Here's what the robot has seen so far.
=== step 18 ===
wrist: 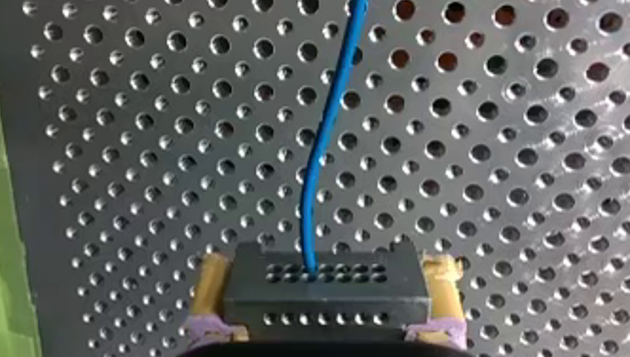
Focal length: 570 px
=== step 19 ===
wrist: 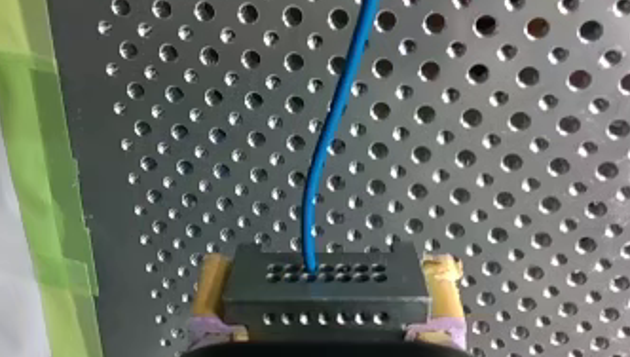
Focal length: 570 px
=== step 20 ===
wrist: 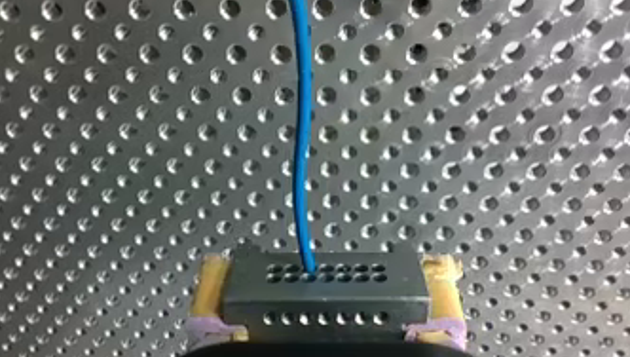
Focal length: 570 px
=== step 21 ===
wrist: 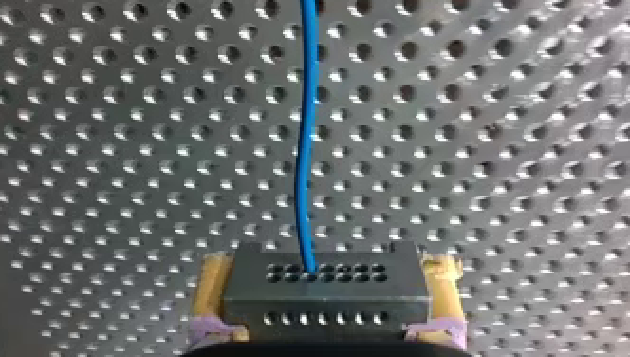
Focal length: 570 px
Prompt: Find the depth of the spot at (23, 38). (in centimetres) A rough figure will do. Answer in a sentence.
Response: The spot at (23, 38) sits about 27 cm away.

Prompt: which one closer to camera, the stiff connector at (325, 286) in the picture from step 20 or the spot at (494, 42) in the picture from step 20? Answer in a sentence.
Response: The stiff connector at (325, 286) in the picture from step 20 is closer to the camera.

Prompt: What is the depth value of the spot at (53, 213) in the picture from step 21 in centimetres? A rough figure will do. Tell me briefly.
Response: Around 32 cm.

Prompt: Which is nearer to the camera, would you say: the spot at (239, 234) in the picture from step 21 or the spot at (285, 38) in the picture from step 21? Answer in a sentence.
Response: The spot at (285, 38) in the picture from step 21 sits closer.

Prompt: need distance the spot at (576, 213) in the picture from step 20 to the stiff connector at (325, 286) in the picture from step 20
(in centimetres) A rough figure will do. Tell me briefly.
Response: Best guess: 22 cm.

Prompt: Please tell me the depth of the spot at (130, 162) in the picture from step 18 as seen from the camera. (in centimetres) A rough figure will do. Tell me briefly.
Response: Close to 29 cm.

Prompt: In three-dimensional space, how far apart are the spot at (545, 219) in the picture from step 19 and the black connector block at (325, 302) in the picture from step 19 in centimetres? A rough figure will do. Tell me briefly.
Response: About 19 cm apart.

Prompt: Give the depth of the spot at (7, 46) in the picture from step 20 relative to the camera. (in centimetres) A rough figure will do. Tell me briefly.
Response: Estimated at 27 cm.

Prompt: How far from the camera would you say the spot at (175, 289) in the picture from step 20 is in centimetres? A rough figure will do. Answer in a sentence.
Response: That's 34 cm.

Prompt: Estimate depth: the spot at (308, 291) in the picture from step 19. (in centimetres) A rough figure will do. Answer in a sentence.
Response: I'd estimate 11 cm.

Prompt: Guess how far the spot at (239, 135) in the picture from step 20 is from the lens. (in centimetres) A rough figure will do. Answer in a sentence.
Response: The camera is 28 cm from the spot at (239, 135) in the picture from step 20.

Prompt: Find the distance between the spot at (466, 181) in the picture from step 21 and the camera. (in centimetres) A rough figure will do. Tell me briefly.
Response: Depth: 29 cm.

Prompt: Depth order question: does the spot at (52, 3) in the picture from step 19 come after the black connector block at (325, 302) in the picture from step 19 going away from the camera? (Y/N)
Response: Y

